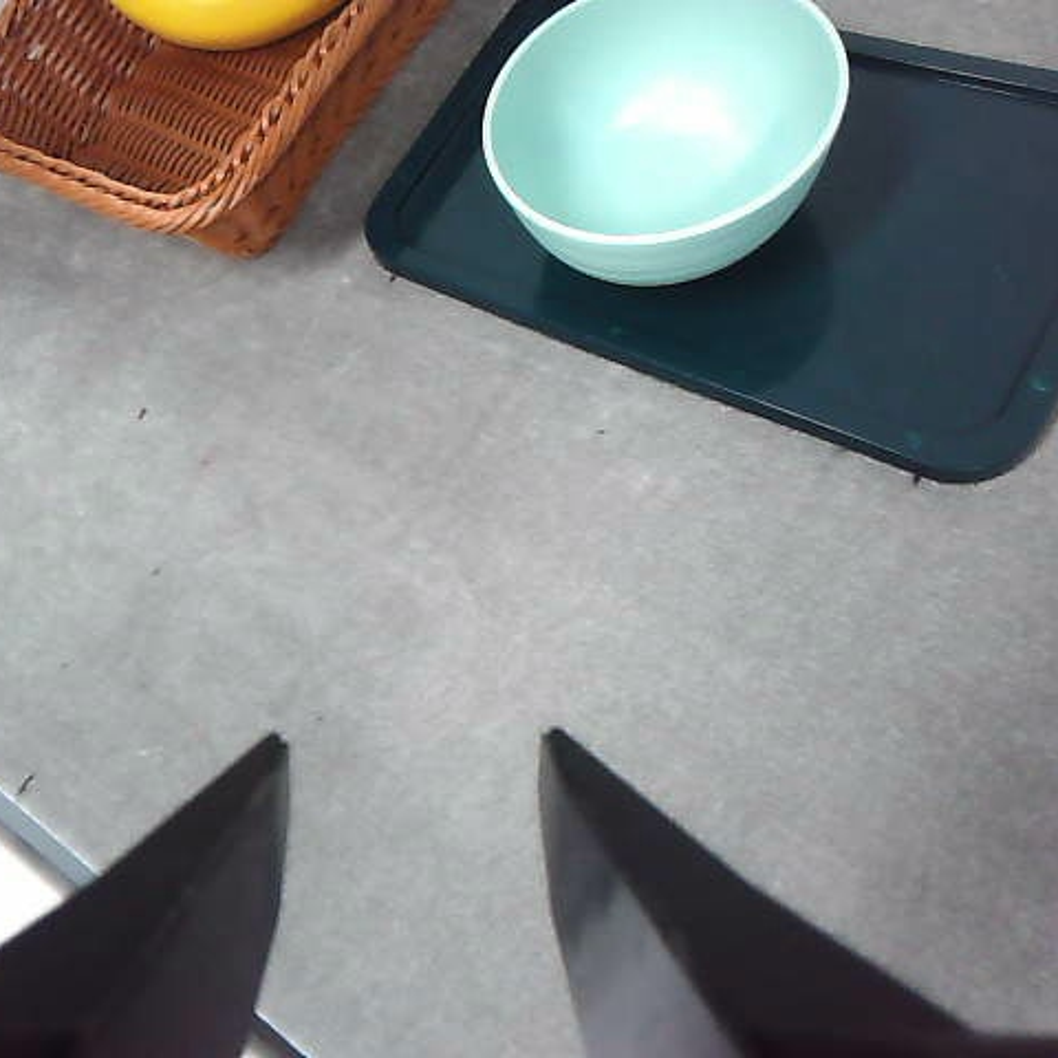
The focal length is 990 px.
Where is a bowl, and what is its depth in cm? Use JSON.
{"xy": [660, 133], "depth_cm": 39.3}
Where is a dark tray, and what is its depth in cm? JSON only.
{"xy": [913, 318], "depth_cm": 33.9}
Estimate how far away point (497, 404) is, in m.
0.378
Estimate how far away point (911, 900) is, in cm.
27.5
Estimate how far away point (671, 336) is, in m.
0.365
